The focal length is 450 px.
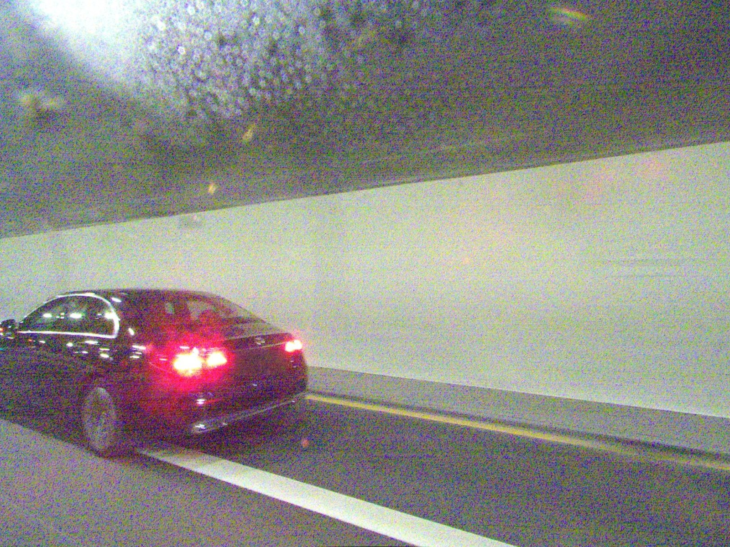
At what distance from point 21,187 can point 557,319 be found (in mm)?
14773

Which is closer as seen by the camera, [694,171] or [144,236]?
[694,171]

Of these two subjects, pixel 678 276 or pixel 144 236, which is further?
pixel 144 236

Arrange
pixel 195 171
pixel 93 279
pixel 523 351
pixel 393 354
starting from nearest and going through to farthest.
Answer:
pixel 523 351 → pixel 393 354 → pixel 195 171 → pixel 93 279

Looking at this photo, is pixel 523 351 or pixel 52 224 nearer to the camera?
pixel 523 351

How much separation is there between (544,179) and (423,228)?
1922 mm

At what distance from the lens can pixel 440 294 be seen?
276 inches

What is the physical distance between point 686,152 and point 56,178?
13801 millimetres

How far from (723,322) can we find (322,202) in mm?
6001

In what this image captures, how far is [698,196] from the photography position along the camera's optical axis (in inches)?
204

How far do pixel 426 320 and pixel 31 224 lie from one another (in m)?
13.4

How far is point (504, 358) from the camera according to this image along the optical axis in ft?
20.8

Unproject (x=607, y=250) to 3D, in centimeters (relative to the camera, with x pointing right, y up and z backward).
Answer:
(315, 29, -578)

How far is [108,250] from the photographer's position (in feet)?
39.9

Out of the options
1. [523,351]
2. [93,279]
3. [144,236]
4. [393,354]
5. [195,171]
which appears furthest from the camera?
[93,279]

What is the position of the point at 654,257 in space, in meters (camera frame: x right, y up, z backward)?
(3.58, 0.19, -5.50)

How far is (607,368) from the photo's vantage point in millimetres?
5597

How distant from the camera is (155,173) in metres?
9.99

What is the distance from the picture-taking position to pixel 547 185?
603cm

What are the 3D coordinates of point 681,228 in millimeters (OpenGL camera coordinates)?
(3812, 519, -5346)

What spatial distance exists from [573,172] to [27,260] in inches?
650

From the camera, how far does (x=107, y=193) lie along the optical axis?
37.2 feet

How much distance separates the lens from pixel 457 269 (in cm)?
688
